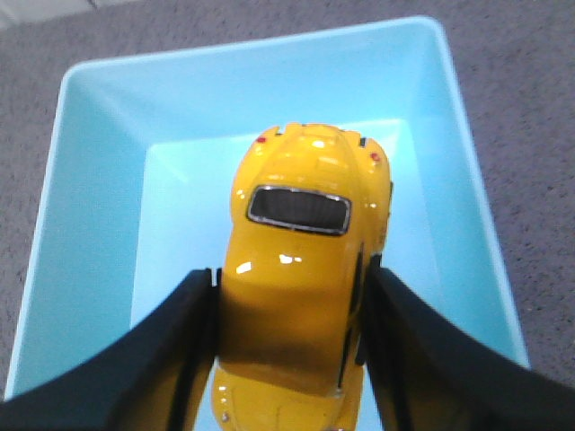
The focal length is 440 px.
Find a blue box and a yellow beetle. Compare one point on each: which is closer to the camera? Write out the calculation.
Blue box: at (154, 130), depth ≈ 35.3 cm
Yellow beetle: at (312, 189), depth ≈ 11.3 cm
Compare the depths: 11.3 < 35.3
Answer: yellow beetle
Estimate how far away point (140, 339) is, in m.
0.081
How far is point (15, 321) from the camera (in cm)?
33.7
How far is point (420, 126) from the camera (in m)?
0.312
